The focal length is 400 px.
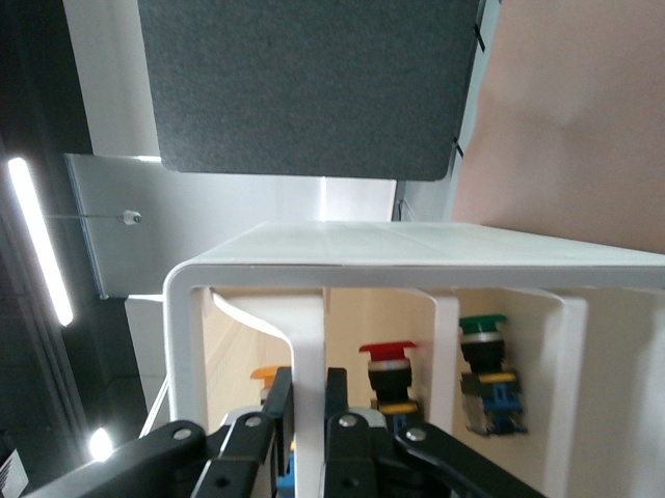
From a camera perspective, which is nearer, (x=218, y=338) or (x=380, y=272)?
(x=380, y=272)

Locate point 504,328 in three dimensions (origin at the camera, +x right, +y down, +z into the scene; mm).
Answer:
(118, 52, 280)

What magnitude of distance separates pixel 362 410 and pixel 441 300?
84 mm

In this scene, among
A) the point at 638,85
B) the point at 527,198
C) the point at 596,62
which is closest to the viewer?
the point at 638,85

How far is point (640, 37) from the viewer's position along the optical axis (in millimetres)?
286

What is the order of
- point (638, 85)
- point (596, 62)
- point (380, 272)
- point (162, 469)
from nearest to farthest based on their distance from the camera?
point (162, 469), point (380, 272), point (638, 85), point (596, 62)

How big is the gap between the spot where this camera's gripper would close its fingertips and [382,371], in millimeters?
107

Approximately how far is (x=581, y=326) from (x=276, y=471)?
17.1 centimetres

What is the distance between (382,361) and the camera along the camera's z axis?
26.4 centimetres

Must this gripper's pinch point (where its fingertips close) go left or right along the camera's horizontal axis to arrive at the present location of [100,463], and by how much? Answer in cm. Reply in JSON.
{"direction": "left", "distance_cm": 4.7}

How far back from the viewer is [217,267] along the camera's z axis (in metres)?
0.185

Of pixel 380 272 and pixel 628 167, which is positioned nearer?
pixel 380 272

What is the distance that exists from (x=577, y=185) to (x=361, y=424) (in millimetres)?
326

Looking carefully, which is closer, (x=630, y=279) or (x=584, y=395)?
(x=630, y=279)

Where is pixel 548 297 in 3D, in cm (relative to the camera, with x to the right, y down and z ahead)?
(11.9, 2.5, 22.5)

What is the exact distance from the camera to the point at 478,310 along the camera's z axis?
0.934ft

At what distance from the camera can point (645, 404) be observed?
24.1 centimetres

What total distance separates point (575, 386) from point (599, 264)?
0.067 m

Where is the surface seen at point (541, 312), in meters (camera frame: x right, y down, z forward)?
(0.120, 0.035, 0.233)

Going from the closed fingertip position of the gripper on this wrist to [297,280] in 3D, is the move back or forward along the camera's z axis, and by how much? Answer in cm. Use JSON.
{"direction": "forward", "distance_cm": 2.5}

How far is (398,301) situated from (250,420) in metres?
0.189

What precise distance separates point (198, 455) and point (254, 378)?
195 mm

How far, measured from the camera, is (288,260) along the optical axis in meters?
0.192

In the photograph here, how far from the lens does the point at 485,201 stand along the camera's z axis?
1.736 ft

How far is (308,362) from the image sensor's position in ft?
0.486

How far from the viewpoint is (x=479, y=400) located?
263mm

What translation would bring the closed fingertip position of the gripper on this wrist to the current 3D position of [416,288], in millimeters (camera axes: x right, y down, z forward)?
(52, -44, 47)
